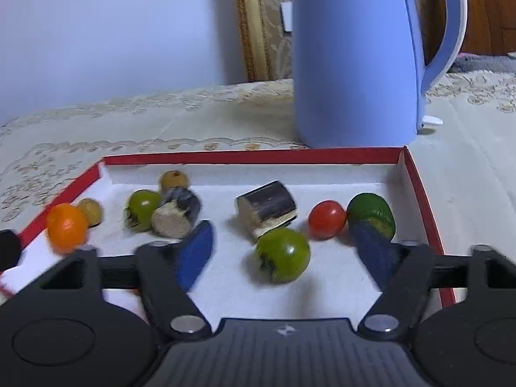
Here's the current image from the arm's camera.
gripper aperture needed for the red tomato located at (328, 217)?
2.9 cm
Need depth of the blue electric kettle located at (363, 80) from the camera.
31.4 cm
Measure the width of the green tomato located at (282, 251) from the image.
3.1 cm
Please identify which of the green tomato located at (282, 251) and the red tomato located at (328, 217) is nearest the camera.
The green tomato
